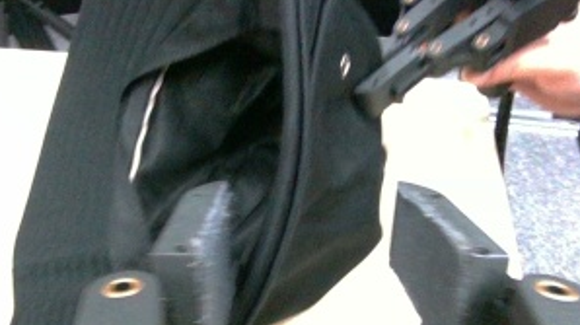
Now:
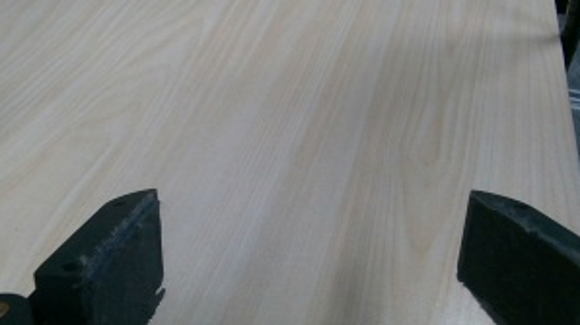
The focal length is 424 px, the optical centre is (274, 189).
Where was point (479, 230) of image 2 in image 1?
on the gripper
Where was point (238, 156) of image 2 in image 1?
out of view
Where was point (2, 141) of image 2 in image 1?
out of view
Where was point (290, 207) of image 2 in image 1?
out of view
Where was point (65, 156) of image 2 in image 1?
out of view
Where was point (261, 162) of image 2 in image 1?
out of view
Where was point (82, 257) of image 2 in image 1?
on the gripper
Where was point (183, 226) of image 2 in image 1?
out of view
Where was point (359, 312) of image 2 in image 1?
out of view
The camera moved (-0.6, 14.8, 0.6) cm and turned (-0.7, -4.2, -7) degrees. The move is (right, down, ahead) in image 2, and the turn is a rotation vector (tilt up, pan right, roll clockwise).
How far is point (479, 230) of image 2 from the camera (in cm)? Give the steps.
In image 1: it moves with the camera, so can't triangulate
Depth ≈ 9.2 cm
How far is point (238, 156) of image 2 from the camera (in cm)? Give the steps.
In image 1: out of view, so can't triangulate
Depth ≈ 21.4 cm
